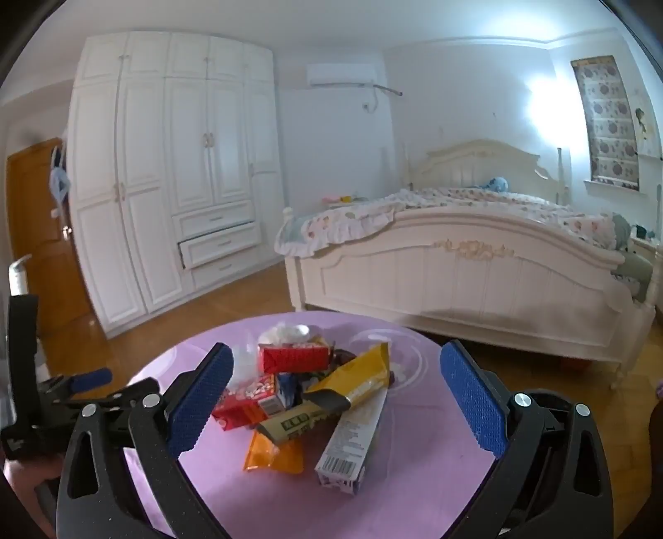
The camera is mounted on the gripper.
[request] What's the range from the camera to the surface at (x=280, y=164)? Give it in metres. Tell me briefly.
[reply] Maybe 2.63 m.
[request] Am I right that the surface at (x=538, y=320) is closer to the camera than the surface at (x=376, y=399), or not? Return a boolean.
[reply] false
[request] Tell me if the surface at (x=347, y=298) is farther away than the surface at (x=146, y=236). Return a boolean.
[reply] false
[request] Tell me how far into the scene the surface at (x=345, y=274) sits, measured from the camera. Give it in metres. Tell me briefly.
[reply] Looks like 1.27 m.
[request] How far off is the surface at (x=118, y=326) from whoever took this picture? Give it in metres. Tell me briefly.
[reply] 1.45 m or so.
